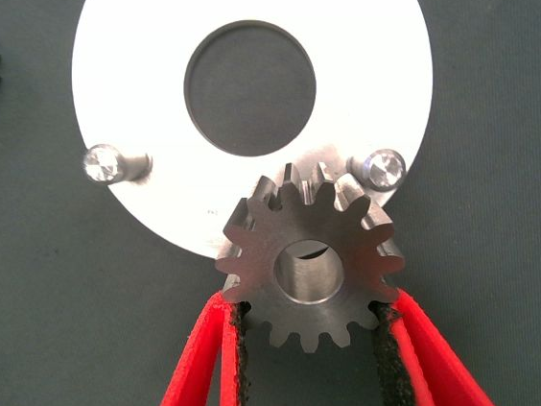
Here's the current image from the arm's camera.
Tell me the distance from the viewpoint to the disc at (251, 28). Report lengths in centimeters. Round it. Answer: Relative to the camera, the disc at (251, 28) sits at a depth of 14cm.
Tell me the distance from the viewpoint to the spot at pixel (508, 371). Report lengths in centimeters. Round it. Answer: Relative to the camera, the spot at pixel (508, 371) sits at a depth of 16cm.
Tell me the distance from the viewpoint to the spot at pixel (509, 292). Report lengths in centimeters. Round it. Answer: Relative to the camera, the spot at pixel (509, 292) sits at a depth of 16cm.
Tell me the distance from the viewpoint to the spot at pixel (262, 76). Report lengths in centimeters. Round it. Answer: Relative to the camera, the spot at pixel (262, 76) sits at a depth of 14cm.
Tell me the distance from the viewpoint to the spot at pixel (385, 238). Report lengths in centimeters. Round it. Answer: Relative to the camera, the spot at pixel (385, 238) sits at a depth of 8cm.
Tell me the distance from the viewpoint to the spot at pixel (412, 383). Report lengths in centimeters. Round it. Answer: Relative to the camera, the spot at pixel (412, 383) sits at a depth of 7cm.
